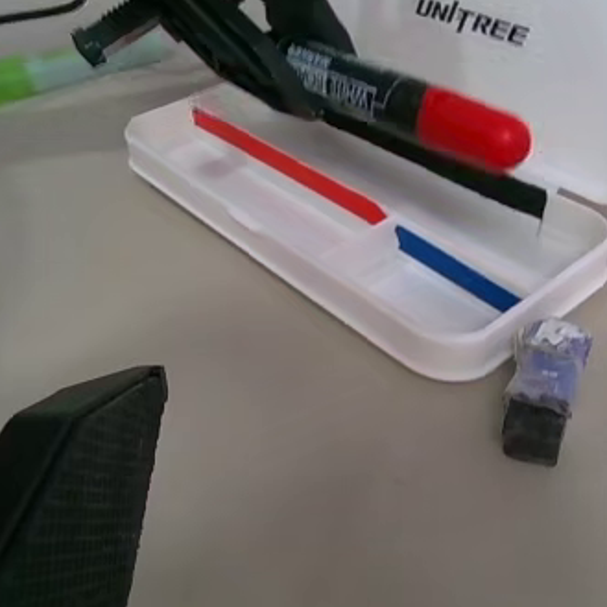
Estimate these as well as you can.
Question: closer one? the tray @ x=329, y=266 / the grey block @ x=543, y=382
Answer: The grey block, I think.

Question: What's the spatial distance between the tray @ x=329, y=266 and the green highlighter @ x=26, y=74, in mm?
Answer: About 246mm apart.

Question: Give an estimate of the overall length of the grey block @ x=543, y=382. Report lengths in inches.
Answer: Roughly 1.6in at its longest.

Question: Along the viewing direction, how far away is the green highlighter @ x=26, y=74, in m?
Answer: 0.375m or so.

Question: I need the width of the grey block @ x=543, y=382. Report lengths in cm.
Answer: I'd put it at 1.6cm.

